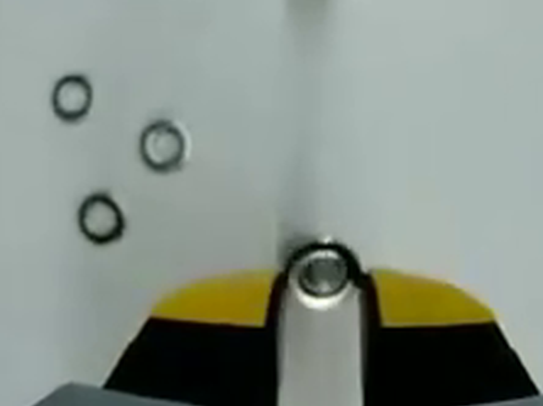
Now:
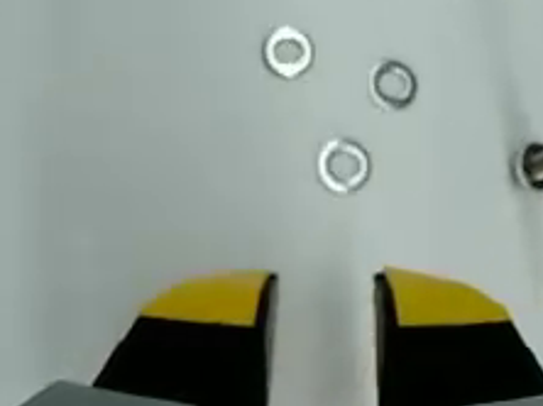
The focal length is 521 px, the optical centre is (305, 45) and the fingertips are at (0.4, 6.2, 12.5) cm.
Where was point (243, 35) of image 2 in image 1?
[37, 75]
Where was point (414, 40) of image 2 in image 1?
[201, 98]
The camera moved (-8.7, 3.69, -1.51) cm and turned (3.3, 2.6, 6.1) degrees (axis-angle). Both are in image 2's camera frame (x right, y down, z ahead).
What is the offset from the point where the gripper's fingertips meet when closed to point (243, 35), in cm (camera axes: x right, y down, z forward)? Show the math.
In image 1: (37, 75)
Lens distortion: too large to triangulate
Depth ≈ 19.6 cm
Right of the camera = (x − centre x) × depth ÷ focal length = (243 − 305) × 19.6 ÷ 521 = -2.3 cm
Down from the camera = (y − centre y) × depth ÷ focal length = (35 − 45) × 19.6 ÷ 521 = -0.4 cm
Offset = (right, down, depth) − fingertips = (-2.3, -0.4, 19.6) − (0.4, 6.2, 12.5) = (-2.7, -6.6, 7.1) cm
If I closed now, would that point be between the fingertips? no
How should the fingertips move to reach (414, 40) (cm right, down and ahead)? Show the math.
In image 1: (201, 98)
Lens distortion: small
Corrected for the turn = (201, 98) rotated by (-3.3, -2.6, -6.1) degrees = (183, 141)
Disparity in x = 183 − 414 = -231 px
Pixels from centre = 183 − 305 = -122 px
Depth = (focal length × move right − pixels from centre × move ahead) ÷ disparity = (521 × (-8.7) − (-122) × (-1.51)) ÷ (-231) = (-4532.7 − 184.22) ÷ (-231) = -4716.92 ÷ (-231) = 20.4 cm
Right of the camera = (x − centre x) × depth ÷ focal length = (414 − 305) × 20.4 ÷ 521 = 4.3 cm
Down from the camera = (y − centre y) × depth ÷ focal length = (40 − 45) × 20.4 ÷ 521 = -0.2 cm
Offset = (right, down, depth) − fingertips = (4.3, -0.2, 20.4) − (0.4, 6.2, 12.5) = (3.9, -6.4, 7.9) cm
If I closed now, would that point be between the fingertips? no
